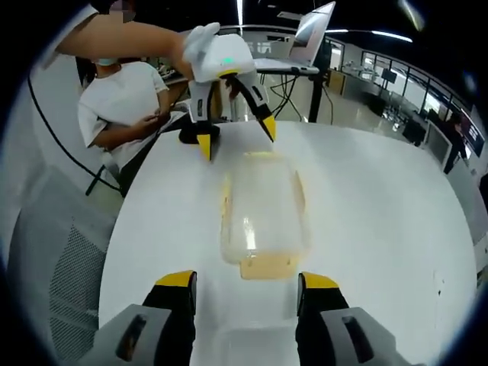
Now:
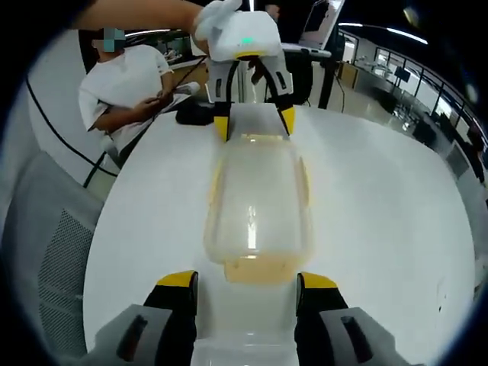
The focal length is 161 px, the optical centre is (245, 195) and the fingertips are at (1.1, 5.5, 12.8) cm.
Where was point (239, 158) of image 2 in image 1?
[242, 173]
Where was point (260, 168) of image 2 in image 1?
[262, 182]
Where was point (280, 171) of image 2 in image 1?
[279, 183]
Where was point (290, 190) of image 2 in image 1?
[288, 198]
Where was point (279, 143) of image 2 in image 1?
[276, 159]
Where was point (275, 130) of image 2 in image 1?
[270, 147]
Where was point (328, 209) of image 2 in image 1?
[322, 212]
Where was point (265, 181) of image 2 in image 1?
[267, 193]
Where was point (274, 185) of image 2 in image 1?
[274, 195]
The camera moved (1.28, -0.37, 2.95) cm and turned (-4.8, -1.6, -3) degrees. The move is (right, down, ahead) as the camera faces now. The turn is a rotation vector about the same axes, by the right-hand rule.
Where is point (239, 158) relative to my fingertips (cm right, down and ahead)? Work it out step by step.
Same point in image 1: (242, 173)
Lens distortion: small
Corrected for the turn = (242, 173) rotated by (4.8, 1.6, 3) degrees = (248, 159)
Parallax in x = 248 - 239 = 9 px, too small to triangulate
Estimated depth ≈ 22.4 cm
Right of the camera ≈ -0.9 cm
Down from the camera ≈ -5.3 cm
From the fingertips = (right, down, depth) - fingertips = (-0.9, -5.3, 22.4) - (1.1, 5.5, 12.8) = (-2.0, -10.8, 9.6) cm
Between the fingers? no
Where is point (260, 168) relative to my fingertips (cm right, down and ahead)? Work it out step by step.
Same point in image 1: (262, 182)
Lens distortion: small
Corrected for the turn = (262, 182) rotated by (4.8, 1.6, 3) degrees = (268, 169)
Parallax in x = 268 - 260 = 8 px, too small to triangulate
Estimated depth ≈ 21.0 cm
Right of the camera = (x - centre x) * depth / focal length = (260 - 245) * 21.0 / 161 = 2.0 cm
Down from the camera = (y - centre y) * depth / focal length = (168 - 195) * 21.0 / 161 = -3.5 cm
From the fingertips = (right, down, depth) - fingertips = (2.0, -3.5, 21.0) - (1.1, 5.5, 12.8) = (0.9, -9.0, 8.2) cm
Between the fingers? no
